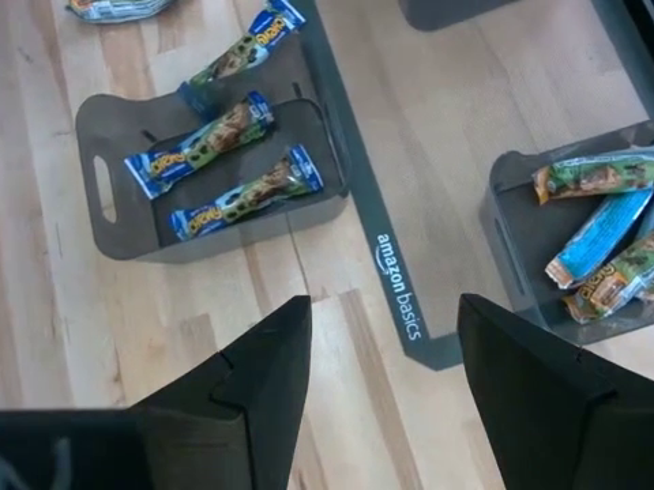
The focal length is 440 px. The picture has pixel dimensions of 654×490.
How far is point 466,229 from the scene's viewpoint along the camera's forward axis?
374mm

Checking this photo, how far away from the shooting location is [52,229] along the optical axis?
425mm

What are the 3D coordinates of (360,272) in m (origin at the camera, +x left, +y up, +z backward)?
(-0.029, -0.024, -0.380)

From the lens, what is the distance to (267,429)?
0.069 metres

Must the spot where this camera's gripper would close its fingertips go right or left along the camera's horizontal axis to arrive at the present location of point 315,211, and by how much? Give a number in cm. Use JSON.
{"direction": "left", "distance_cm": 2.5}

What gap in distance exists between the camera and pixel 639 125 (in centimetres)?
34.6

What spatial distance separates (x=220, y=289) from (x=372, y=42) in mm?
270

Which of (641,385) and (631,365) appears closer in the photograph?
(641,385)

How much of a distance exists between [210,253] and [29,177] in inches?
8.10

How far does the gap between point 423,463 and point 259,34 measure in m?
0.398

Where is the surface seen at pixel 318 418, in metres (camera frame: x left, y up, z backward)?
(0.007, -0.141, -0.361)

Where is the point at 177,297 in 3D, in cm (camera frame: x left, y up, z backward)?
(13.0, -4.6, -39.7)

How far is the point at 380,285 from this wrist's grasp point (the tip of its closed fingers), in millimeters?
269

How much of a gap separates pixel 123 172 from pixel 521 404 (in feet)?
1.282

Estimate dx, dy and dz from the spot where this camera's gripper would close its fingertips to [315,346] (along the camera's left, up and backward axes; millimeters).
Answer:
(26, -67, -264)

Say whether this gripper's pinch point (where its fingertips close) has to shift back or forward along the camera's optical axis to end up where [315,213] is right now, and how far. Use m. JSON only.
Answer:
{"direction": "forward", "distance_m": 0.254}

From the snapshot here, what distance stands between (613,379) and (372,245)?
31.9cm

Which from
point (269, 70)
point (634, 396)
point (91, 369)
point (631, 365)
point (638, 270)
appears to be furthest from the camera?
point (269, 70)

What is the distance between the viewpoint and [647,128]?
346 millimetres

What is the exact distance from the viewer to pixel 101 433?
0.035m

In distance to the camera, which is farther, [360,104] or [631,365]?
[360,104]

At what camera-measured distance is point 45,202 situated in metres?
0.432

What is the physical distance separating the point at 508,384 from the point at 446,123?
0.351 metres

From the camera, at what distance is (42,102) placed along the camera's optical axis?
0.454 m

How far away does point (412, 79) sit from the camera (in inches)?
16.00

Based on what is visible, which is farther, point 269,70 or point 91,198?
point 269,70

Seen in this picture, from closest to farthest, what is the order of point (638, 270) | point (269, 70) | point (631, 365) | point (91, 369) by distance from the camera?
point (638, 270)
point (631, 365)
point (91, 369)
point (269, 70)
